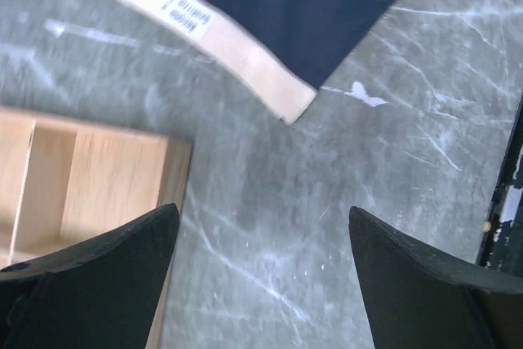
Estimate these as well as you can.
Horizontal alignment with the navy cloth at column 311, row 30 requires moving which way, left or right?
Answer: right
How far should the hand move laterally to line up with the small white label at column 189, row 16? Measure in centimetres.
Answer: left: 7.4 cm
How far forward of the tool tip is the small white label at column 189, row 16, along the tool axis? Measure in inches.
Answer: roughly 8.2 in
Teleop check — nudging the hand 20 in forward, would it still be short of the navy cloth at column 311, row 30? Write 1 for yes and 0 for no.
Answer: 0
